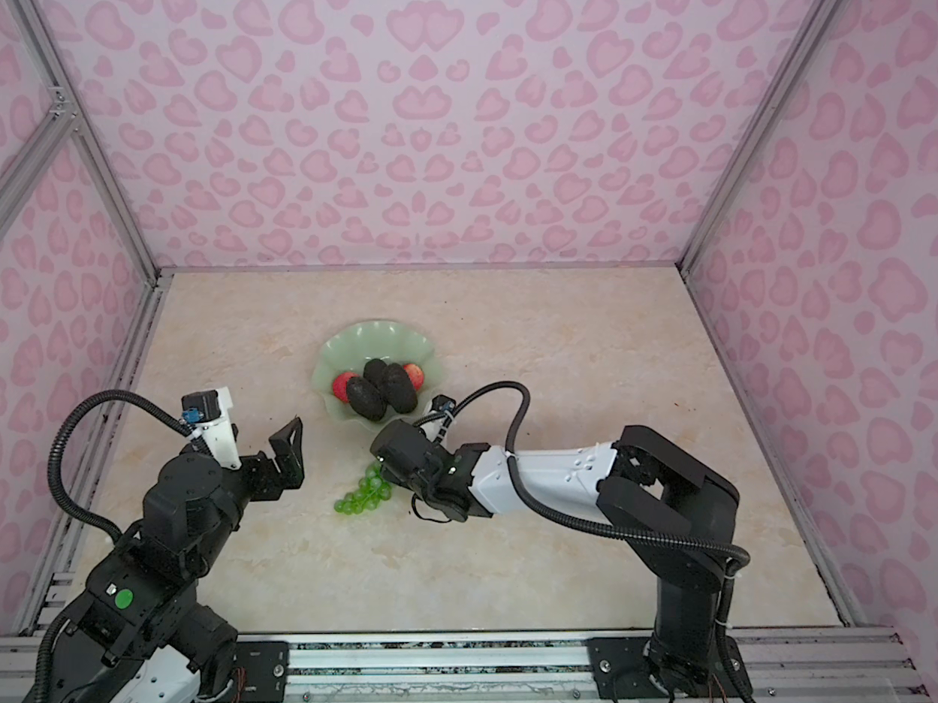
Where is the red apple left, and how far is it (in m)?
(340, 382), 0.989 m
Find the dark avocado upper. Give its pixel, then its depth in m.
(366, 401), 0.942 m
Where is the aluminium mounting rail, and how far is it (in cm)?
(519, 668), 75.9 cm
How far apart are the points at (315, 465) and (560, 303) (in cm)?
60.4
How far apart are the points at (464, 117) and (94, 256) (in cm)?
73.8
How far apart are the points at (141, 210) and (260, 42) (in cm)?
44.8
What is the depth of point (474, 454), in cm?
67.5
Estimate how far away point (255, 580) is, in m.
0.83
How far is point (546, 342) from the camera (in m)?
1.11
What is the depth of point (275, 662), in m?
0.75
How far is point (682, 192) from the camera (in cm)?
112.5
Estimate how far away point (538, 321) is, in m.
1.14
